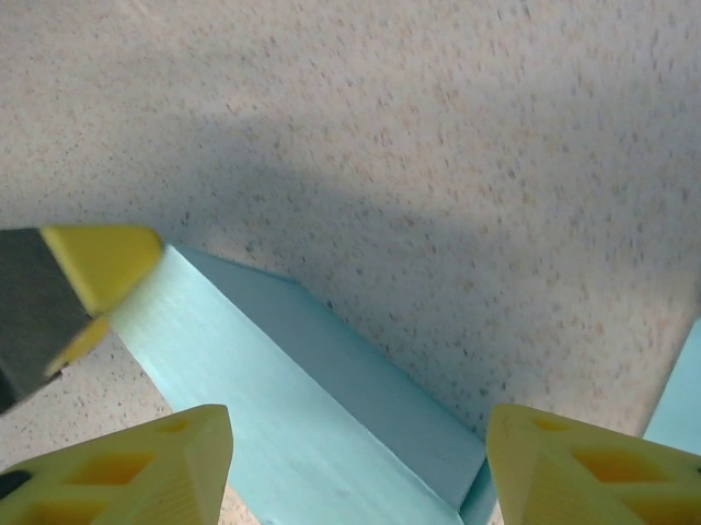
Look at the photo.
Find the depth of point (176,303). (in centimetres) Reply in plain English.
The estimated depth of point (176,303) from the camera is 16.4 centimeters.
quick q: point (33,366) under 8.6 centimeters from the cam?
No.
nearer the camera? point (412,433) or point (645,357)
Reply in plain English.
Comparing how far point (412,433) and point (645,357) are from the camera, the nearer is point (412,433).
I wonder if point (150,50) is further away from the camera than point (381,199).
Yes.
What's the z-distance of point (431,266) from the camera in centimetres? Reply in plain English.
The range from the camera to point (431,266) is 23.5 centimeters.
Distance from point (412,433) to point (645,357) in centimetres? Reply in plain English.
Measured point to point, point (645,357) and point (412,433) are 11.7 centimeters apart.
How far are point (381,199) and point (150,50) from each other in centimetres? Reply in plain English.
Measured in 3D, the distance from point (381,199) to point (150,50) is 26.5 centimeters.
